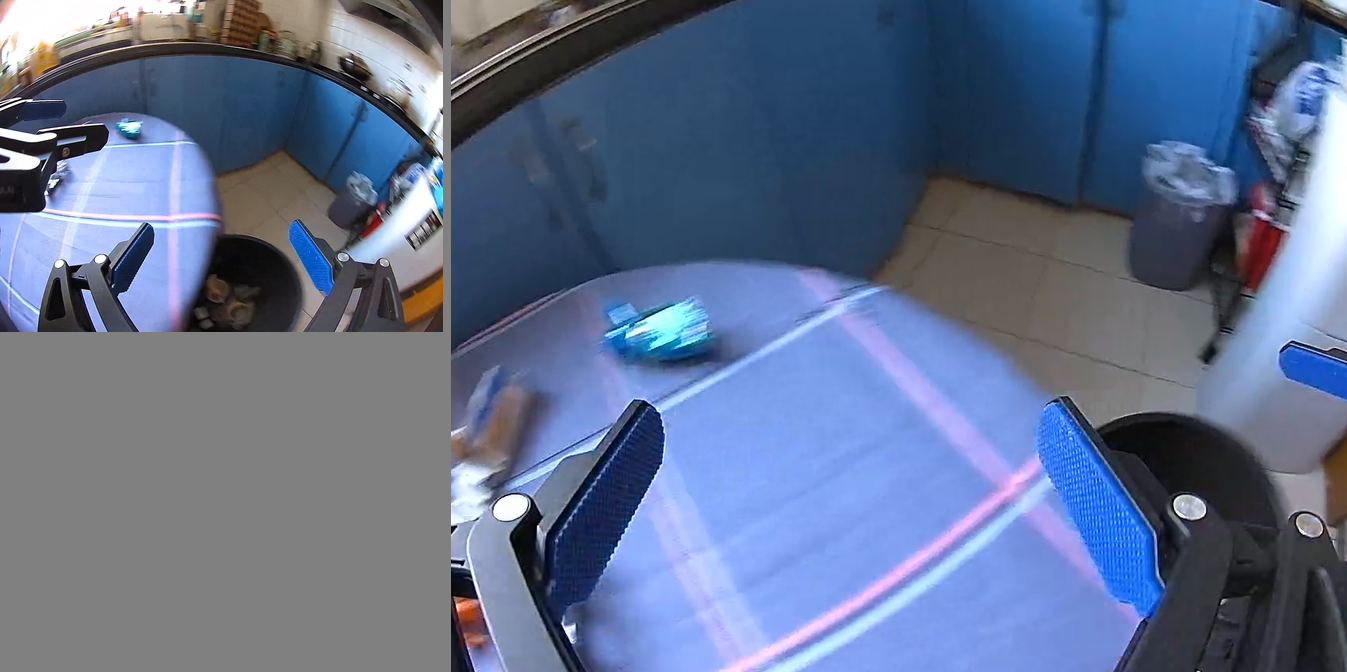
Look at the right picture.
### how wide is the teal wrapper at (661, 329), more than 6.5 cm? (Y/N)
N

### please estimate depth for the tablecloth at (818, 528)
22.2 cm

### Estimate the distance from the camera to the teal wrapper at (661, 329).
30.1 cm

